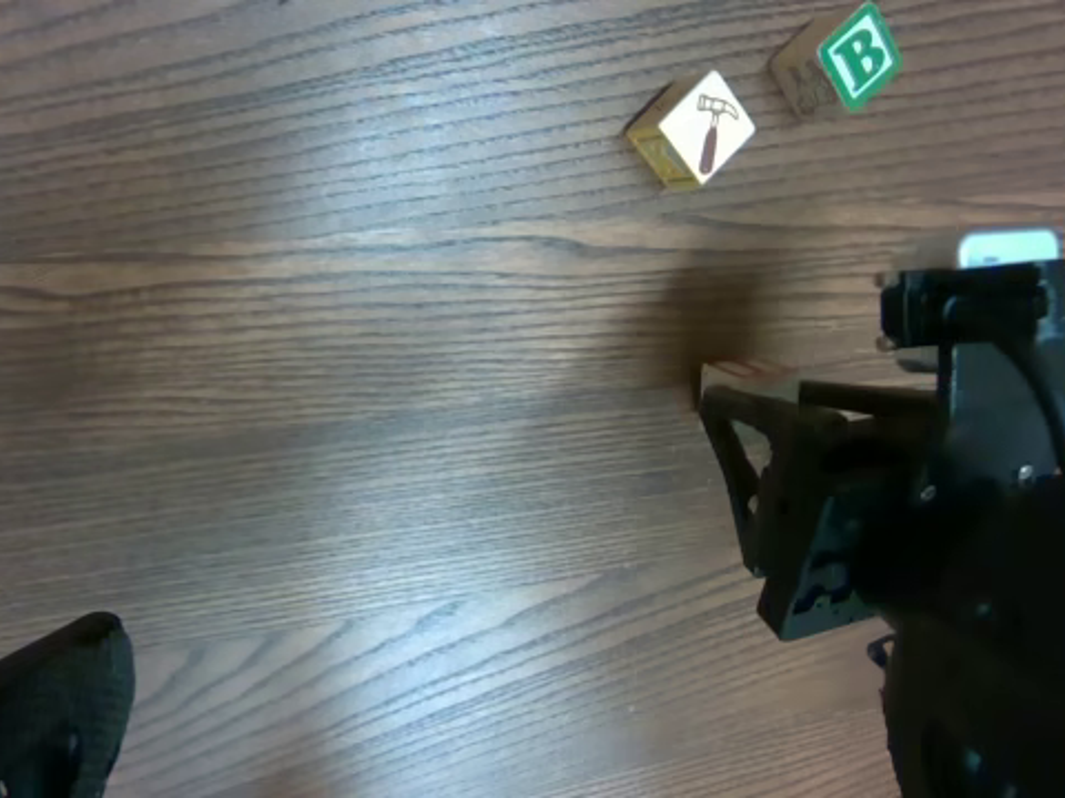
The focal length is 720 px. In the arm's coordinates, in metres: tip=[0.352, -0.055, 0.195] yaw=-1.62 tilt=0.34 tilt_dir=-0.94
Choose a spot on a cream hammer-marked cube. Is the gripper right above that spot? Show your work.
Cream hammer-marked cube: at (702, 129)
Where the gripper would land: (360, 362)
Gap right in the picture ≈ 0.125 m
Gap up in the picture ≈ 0.089 m
Picture right, in the arm's axes = (cos(yaw), sin(yaw)) = (cos(-1.62), sin(-1.62)) = (-0.049, -0.999)
Picture up, in the arm's axes = (-sin(yaw), cos(yaw)) = (0.999, -0.049)
Move = gap right × picture right + gap up × picture up = 0.125 × (-0.049, -0.999) + 0.089 × (0.999, -0.049) = (0.083, -0.129) m
Target = tip + move = (0.352, -0.055) + (0.083, -0.129) = (0.435, -0.184) m
Distance to move = √(0.083² + (-0.129)²) = 0.153 m
Lined up (within 0.02 m)? 0.153 ≥ 0.02, so no
